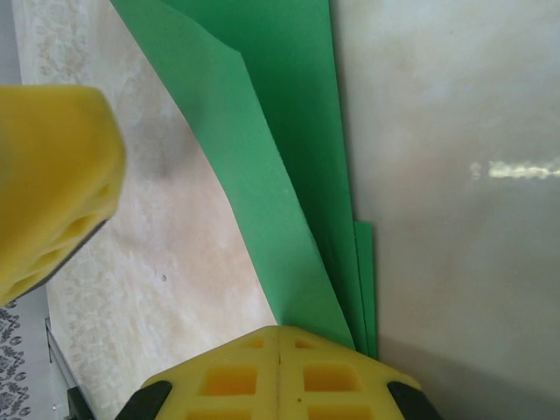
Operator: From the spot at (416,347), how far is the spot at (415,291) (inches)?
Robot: approx 0.5in
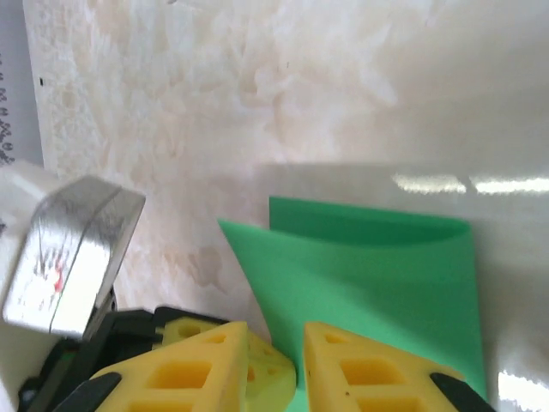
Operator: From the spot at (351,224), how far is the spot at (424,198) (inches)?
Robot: approx 1.1in
